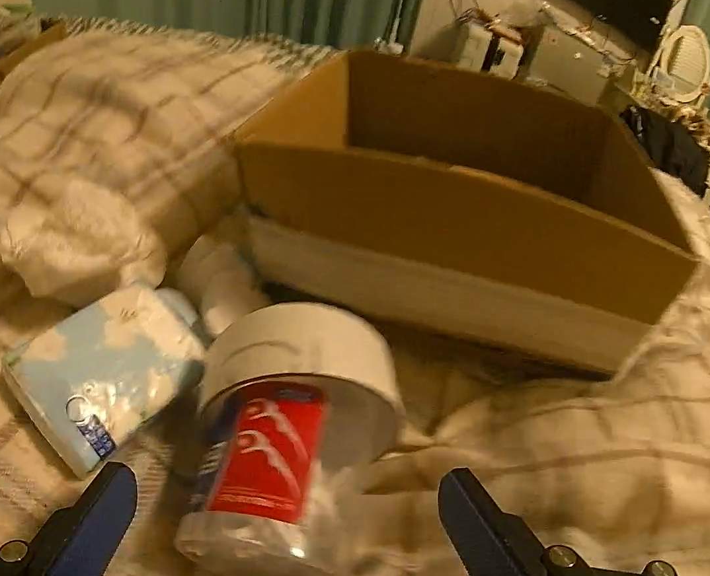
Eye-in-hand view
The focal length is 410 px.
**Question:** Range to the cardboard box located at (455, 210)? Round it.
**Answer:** ~6 inches.

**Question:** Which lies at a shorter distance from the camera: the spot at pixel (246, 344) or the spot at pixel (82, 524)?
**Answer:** The spot at pixel (82, 524).

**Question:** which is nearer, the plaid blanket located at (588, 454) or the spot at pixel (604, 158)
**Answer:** The plaid blanket located at (588, 454).

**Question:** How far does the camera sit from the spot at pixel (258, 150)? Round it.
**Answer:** ~6 inches.

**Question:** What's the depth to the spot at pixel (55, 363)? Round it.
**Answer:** ~4 inches.

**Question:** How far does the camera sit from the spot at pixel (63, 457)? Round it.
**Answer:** ~4 inches.

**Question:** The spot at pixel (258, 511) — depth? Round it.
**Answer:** ~4 inches.

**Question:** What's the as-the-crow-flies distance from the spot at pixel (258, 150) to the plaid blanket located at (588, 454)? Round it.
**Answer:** ~7 inches.

